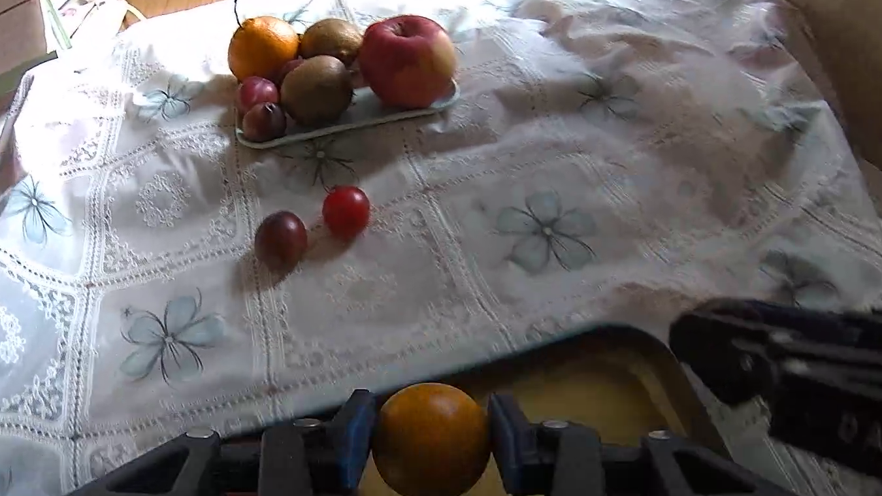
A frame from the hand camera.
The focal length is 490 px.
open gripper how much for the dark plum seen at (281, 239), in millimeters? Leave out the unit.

39

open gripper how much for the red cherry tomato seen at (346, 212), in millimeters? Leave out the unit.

35

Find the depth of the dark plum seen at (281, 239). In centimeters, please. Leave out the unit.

31.5

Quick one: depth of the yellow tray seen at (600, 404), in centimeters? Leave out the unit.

26.3

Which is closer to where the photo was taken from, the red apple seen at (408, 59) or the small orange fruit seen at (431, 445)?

small orange fruit

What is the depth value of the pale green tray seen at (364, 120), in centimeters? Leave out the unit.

38.3

